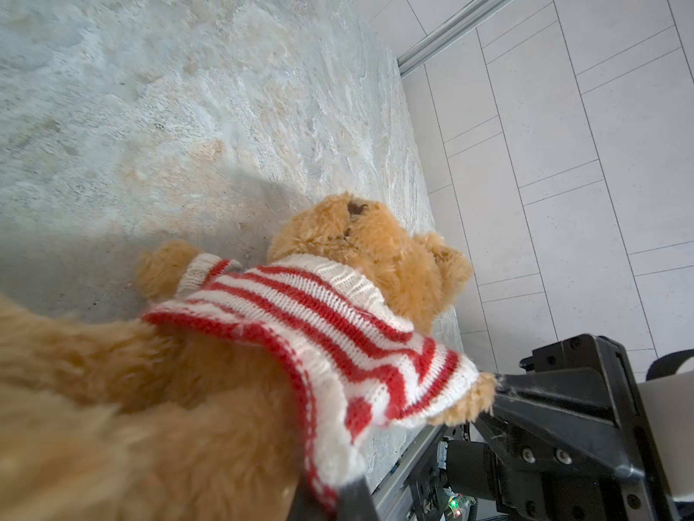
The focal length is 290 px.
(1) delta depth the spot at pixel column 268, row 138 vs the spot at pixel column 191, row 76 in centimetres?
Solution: 5.7 cm.
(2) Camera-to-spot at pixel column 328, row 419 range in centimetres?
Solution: 7.5 cm.
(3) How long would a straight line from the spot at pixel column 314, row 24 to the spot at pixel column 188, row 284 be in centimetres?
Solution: 43.3 cm.
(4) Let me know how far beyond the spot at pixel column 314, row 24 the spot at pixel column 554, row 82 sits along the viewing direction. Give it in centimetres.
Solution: 20.1 cm.
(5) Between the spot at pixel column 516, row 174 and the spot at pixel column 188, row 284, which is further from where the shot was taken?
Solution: The spot at pixel column 516, row 174.
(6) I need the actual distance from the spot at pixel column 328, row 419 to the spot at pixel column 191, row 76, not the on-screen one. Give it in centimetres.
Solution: 26.7 cm.
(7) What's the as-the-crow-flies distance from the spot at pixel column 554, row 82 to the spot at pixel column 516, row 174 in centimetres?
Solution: 17.2 cm.
